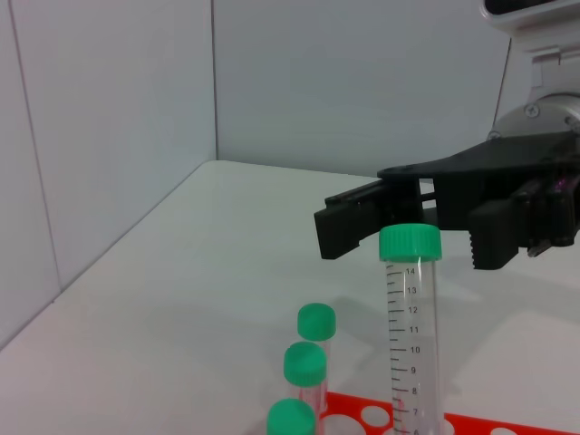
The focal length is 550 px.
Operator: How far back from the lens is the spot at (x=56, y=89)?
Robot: 44.8 cm.
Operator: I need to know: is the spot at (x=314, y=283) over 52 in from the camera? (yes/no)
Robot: No.
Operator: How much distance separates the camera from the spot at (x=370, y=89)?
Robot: 73.6 cm.
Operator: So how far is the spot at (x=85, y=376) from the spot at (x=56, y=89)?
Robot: 22.7 cm.
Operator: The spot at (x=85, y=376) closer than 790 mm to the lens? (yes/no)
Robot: Yes.
